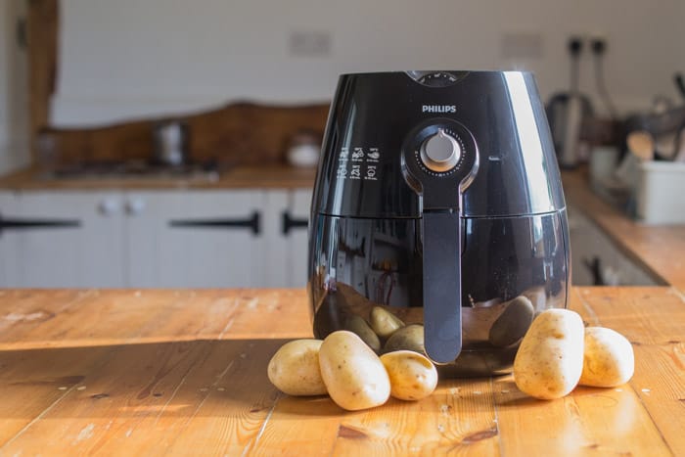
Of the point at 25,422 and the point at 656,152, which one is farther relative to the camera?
the point at 656,152

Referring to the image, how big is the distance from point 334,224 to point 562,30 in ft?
9.85

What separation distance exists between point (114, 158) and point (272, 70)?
695 mm

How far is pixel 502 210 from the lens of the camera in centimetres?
78

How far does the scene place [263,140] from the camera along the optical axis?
11.9 feet

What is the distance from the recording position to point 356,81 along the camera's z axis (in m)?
0.81

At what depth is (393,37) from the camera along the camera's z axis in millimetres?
3607

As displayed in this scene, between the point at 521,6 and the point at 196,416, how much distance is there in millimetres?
3130

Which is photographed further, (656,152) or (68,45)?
(68,45)

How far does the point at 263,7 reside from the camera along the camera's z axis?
3605mm

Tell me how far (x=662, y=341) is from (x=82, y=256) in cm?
242

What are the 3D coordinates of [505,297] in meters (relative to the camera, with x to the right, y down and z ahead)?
(0.14, 0.06, 0.79)

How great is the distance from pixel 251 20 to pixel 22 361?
290 centimetres

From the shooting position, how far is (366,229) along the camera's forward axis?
79cm

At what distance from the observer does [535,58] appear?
11.9ft

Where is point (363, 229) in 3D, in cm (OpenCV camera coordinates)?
(2, 0, 79)

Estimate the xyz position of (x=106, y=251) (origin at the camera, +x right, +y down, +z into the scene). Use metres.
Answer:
(-0.76, 0.07, 3.05)

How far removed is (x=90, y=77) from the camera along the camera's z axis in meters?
3.69

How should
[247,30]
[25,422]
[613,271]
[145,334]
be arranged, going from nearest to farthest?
[25,422] < [145,334] < [613,271] < [247,30]

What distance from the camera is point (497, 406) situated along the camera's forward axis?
0.73m

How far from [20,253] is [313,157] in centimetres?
109

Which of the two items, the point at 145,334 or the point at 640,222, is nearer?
the point at 145,334

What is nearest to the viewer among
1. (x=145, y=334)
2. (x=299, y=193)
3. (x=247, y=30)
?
(x=145, y=334)
